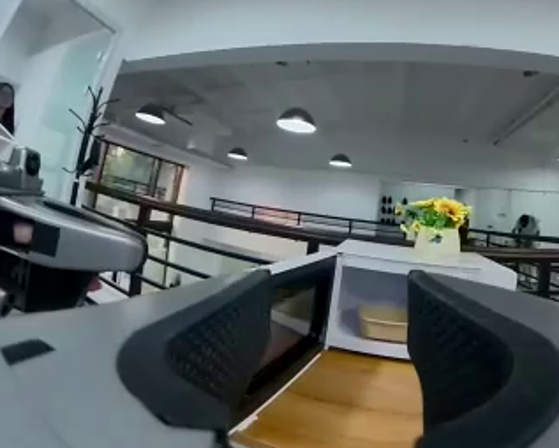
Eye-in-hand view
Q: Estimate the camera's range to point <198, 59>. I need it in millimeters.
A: 1926 millimeters.
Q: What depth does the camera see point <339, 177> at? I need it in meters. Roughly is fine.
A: 5.70 meters.
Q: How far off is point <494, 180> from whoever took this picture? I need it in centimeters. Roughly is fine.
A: 429 centimeters.
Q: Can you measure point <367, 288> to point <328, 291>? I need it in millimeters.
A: 124 millimeters.
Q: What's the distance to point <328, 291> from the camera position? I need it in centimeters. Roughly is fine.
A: 64 centimeters.
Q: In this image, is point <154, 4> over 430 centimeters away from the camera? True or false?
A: False.
